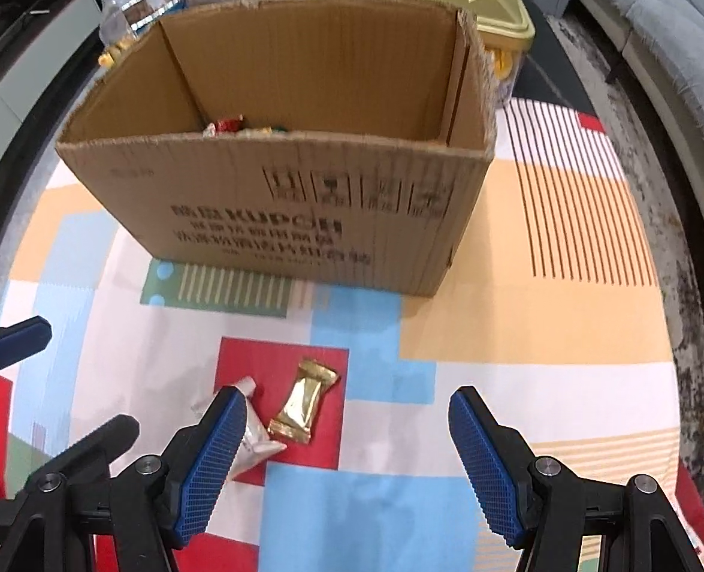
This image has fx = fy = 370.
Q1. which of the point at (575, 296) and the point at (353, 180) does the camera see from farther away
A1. The point at (575, 296).

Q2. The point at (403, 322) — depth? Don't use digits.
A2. Ten inches.

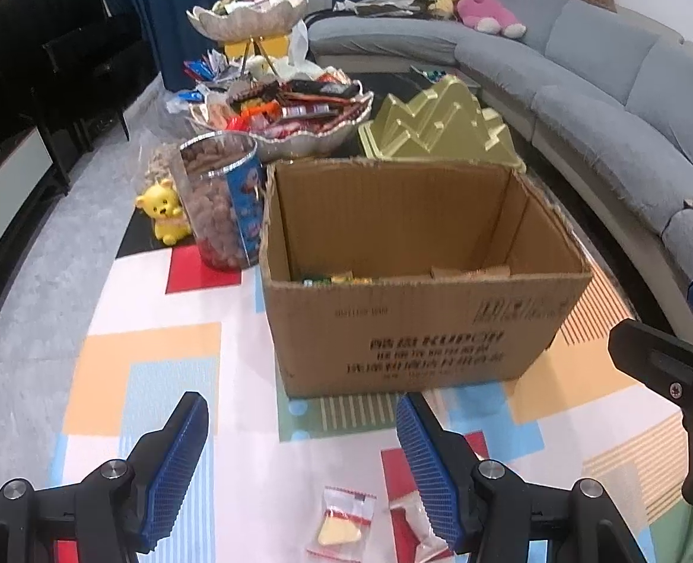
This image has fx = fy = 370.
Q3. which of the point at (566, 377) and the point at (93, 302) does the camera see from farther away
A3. The point at (93, 302).

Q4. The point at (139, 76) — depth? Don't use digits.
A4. Seventy-one inches.

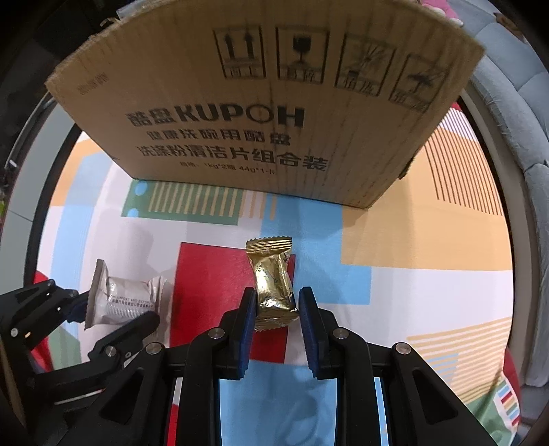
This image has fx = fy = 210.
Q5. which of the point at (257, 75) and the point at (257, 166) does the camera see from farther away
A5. The point at (257, 166).

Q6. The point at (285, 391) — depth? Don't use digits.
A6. Five inches.

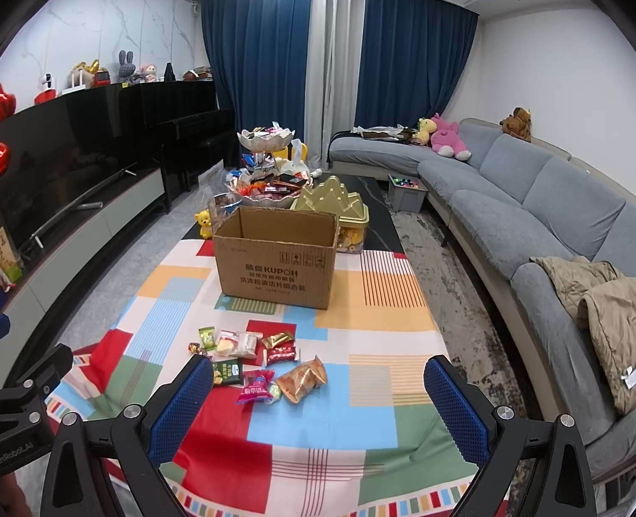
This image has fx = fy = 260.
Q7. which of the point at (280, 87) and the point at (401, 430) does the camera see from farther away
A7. The point at (280, 87).

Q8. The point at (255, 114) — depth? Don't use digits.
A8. Ninety-seven inches.

